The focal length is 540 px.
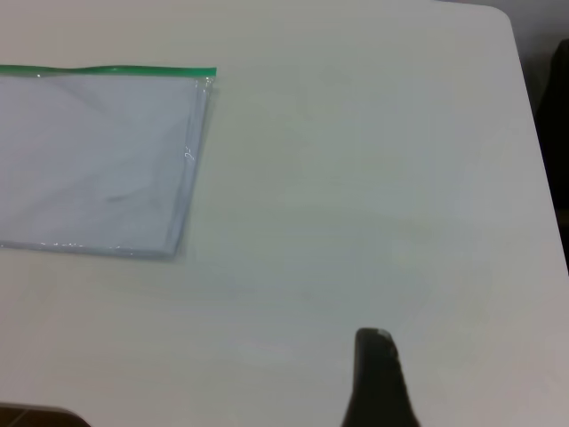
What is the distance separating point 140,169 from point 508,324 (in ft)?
1.238

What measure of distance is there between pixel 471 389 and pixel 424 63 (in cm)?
37.6

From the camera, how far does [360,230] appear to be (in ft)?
1.714

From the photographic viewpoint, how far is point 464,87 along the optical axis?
62.4 centimetres

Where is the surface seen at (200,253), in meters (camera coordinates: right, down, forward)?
(-0.074, 0.033, 0.504)

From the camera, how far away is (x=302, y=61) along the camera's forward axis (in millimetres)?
635

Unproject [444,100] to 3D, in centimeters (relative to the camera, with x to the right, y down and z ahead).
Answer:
(18.6, -13.3, 61.3)

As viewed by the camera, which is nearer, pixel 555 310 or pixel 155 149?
pixel 555 310

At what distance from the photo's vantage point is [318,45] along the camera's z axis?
0.651 metres

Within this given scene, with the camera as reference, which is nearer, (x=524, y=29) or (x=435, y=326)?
(x=435, y=326)

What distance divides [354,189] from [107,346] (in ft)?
0.901

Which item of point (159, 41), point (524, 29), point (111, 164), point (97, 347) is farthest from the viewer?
point (524, 29)

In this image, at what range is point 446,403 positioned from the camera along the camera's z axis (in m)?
0.443

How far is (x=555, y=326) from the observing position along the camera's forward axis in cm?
48.1

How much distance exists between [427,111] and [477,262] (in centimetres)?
18.7

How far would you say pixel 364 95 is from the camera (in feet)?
2.007

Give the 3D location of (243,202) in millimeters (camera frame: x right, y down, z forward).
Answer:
(-36, -16, 534)

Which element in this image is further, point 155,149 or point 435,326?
point 155,149

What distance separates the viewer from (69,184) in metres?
0.537

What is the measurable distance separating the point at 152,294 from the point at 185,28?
0.345 metres

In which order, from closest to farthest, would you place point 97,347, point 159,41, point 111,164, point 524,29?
point 97,347
point 111,164
point 159,41
point 524,29

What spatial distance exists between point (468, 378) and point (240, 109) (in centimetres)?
35.2

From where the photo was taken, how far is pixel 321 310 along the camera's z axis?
48.0cm
